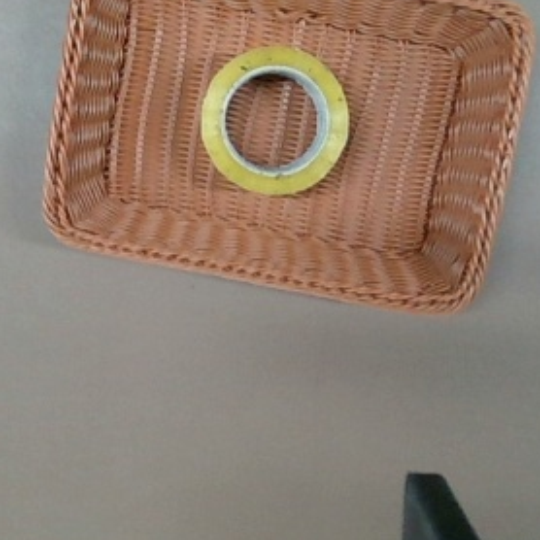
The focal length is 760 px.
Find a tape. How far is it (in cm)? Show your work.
Pixel: (300, 173)
Edge pixels: (274, 47), (274, 195)
Size in the image = 195 - 47 = 148 px
Real size ≈ 11.2 cm
Depth = focal length · real size / size in the image = 760 · 11.2 / 148 = 57.5 cm
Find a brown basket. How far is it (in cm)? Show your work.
Pixel: (430, 57)
Edge pixels: (61, 74), (510, 164)
Size in the image = √((510 - 61)² + (164 - 74)²) = 458 px
Real size ≈ 34.4 cm
Depth = focal length · real size / size in the image = 760 · 34.4 / 458 = 57.1 cm
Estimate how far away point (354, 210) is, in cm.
63.4
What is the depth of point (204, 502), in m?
0.667
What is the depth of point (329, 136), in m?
0.581
